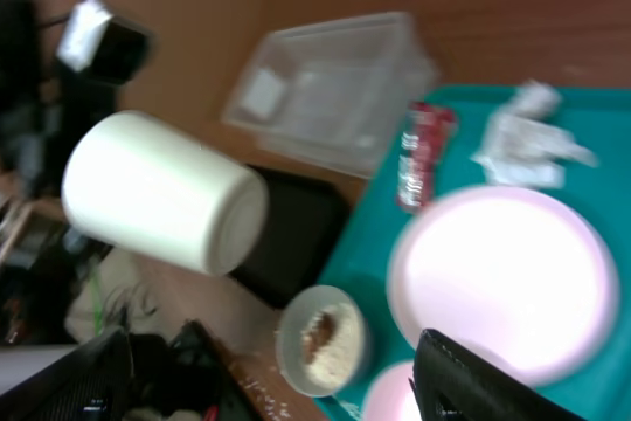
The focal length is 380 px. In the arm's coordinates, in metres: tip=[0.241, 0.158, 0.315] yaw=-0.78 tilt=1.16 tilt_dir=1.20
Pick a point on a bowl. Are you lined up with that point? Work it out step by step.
Bowl: pixel (319, 297)
Where the gripper would land if it went straight down: (545, 418)
Gap right in the picture ≈ -0.191 m
Gap up in the picture ≈ 0.138 m
Picture right, in the arm's axes = (cos(yaw), sin(yaw)) = (cos(-0.78), sin(-0.78)) = (0.711, -0.703)
Picture up, in the arm's axes = (-sin(yaw), cos(yaw)) = (0.703, 0.711)
Move = gap right · picture right + gap up · picture up = -0.191 · (0.711, -0.703) + 0.138 · (0.703, 0.711) = (-0.039, 0.232) m
Target = tip + move = (0.241, 0.158) + (-0.039, 0.232) = (0.202, 0.390) m
Length of the move = √((-0.039)² + 0.232²) = 0.235 m
Lined up (within 0.02 m)? 0.235 ≥ 0.02, so no
